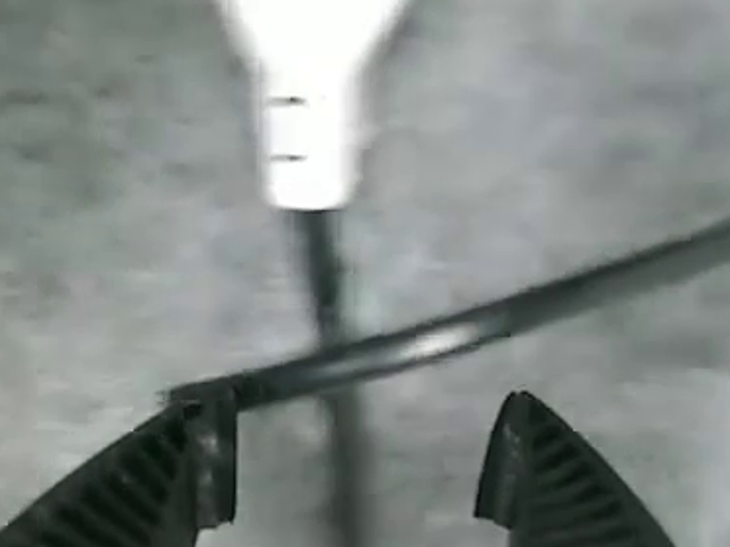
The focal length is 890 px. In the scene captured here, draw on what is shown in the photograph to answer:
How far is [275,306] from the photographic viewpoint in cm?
13.2

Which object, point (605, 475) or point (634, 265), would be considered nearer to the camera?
point (605, 475)

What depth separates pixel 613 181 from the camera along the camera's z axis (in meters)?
0.130

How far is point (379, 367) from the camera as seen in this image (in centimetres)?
13.8

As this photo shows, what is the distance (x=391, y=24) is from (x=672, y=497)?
0.093 metres

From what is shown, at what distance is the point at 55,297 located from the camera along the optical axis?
127mm

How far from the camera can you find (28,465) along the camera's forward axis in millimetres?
138

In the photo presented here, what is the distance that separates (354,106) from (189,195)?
2.6 centimetres

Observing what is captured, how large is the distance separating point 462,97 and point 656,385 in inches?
2.29

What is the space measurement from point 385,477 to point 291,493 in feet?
0.051

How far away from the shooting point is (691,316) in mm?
142

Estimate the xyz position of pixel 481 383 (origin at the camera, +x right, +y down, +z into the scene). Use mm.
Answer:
(18, 17, 142)

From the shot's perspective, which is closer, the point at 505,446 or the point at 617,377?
the point at 505,446

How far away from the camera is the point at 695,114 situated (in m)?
0.127

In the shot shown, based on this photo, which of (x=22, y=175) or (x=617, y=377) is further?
(x=617, y=377)

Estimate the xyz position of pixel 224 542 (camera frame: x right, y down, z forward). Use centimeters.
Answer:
(-2.4, 4.5, 14.9)

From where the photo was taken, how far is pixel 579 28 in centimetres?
11.9

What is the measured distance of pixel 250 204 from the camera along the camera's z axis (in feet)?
0.410

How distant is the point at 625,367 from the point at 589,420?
1.1cm

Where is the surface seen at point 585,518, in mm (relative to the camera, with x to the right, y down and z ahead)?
(25, 27, 103)

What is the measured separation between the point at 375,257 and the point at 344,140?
1.9 centimetres
